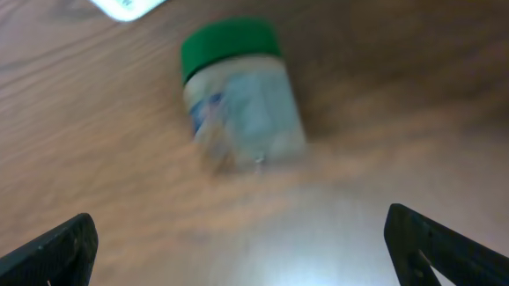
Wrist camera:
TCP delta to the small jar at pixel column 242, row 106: right by 0.4 cm, up by 2.0 cm, forward by 7.3 cm
